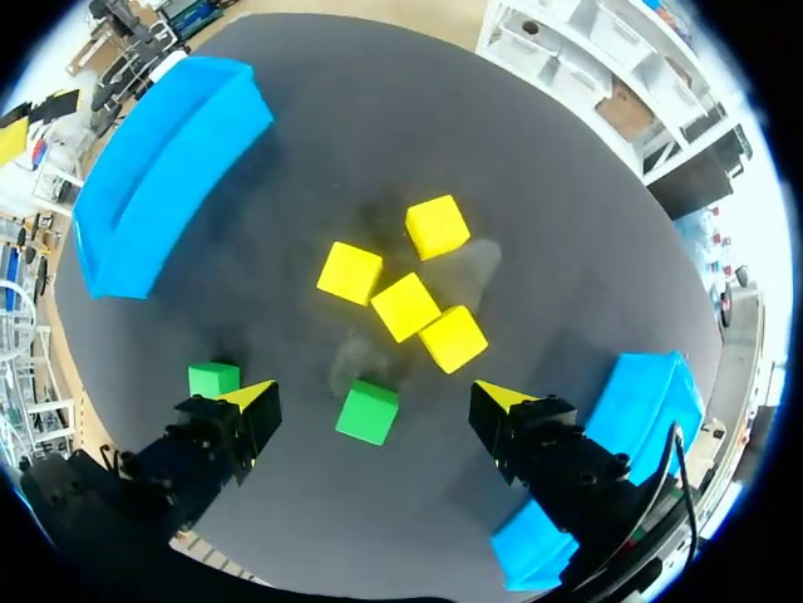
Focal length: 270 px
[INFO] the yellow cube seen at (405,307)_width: 3 cm
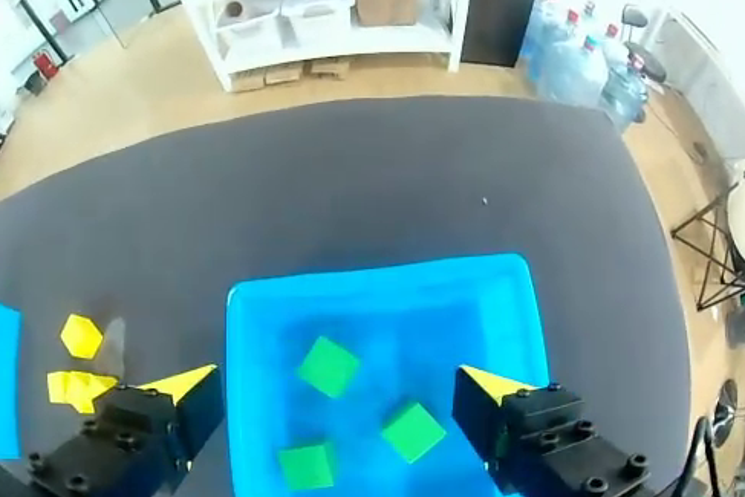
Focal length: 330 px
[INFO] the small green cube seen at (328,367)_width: 3 cm
